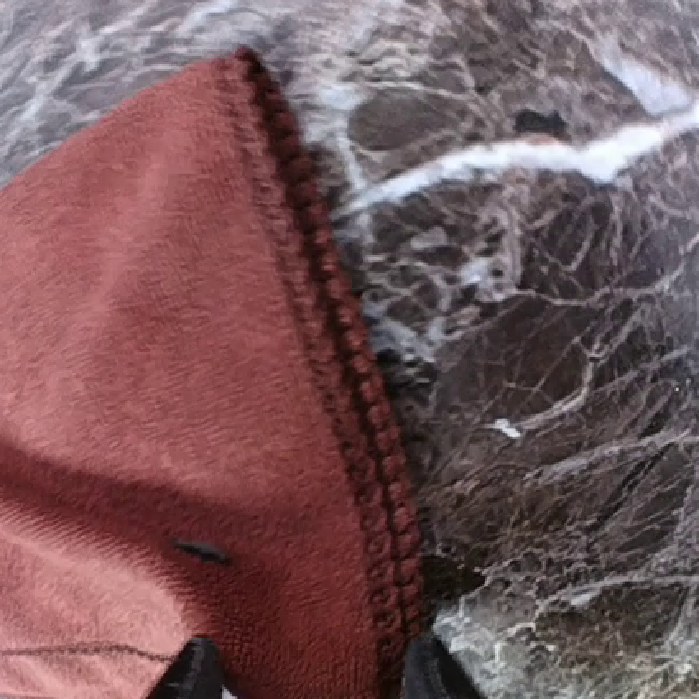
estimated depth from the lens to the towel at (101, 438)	12 centimetres
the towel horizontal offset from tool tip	left: 5 centimetres
